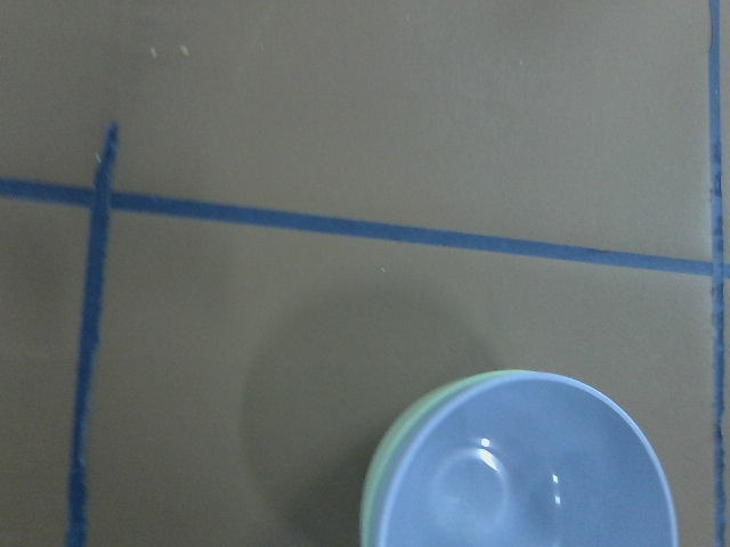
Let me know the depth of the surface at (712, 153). 0.371 m.
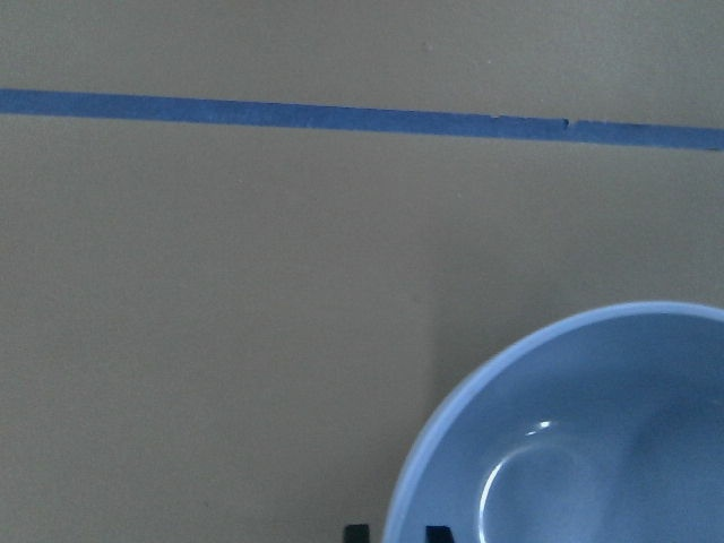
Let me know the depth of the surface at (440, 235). 0.209 m.
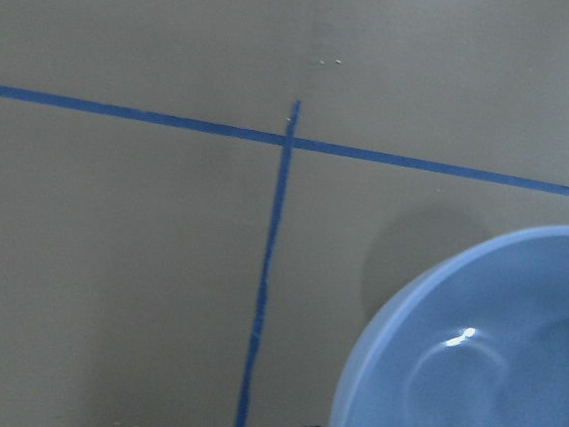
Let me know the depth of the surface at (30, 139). 0.407 m.
